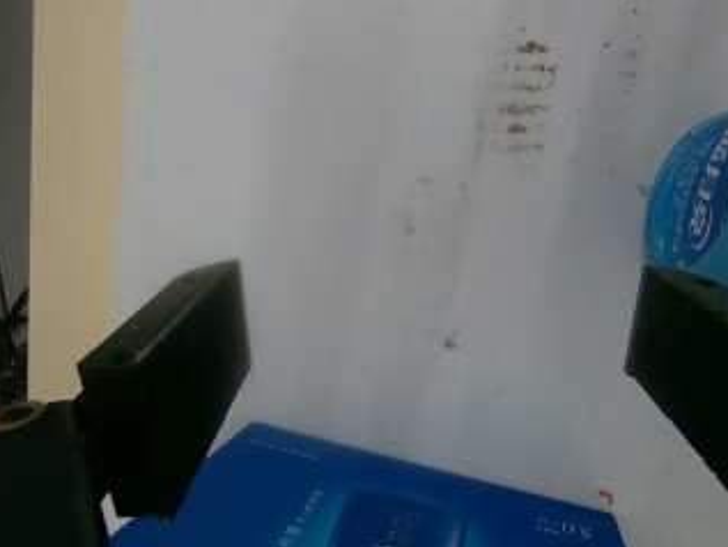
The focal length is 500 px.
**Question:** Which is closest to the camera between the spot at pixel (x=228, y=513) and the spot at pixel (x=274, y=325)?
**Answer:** Comparing the spot at pixel (x=228, y=513) with the spot at pixel (x=274, y=325), the nearer to the camera is the spot at pixel (x=228, y=513).

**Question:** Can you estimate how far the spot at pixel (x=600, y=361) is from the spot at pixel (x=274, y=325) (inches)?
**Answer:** distance from the spot at pixel (x=274, y=325) to the spot at pixel (x=600, y=361) is roughly 8.2 inches

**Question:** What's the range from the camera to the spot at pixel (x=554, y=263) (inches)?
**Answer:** In camera coordinates, the spot at pixel (x=554, y=263) has a depth of 11.4 inches.

